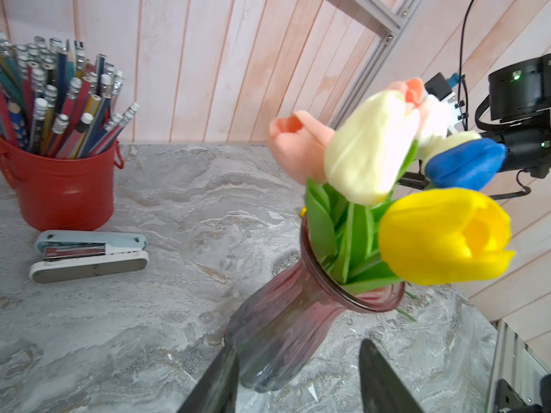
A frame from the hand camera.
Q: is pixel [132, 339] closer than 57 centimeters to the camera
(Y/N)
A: Y.
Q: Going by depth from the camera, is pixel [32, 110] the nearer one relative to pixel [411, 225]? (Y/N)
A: N.
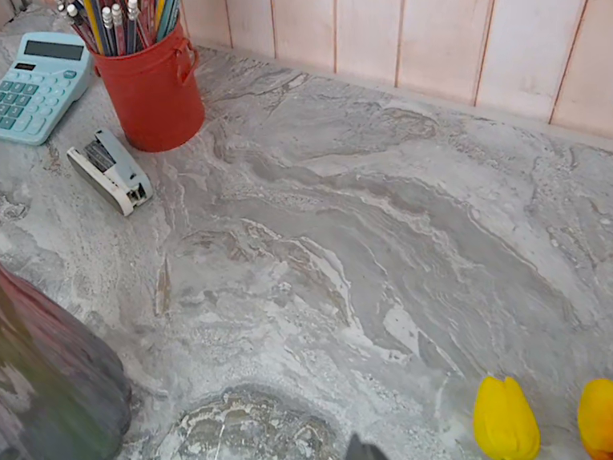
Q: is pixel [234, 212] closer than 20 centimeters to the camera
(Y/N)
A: N.
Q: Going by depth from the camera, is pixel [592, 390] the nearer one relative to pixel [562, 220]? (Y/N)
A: Y.
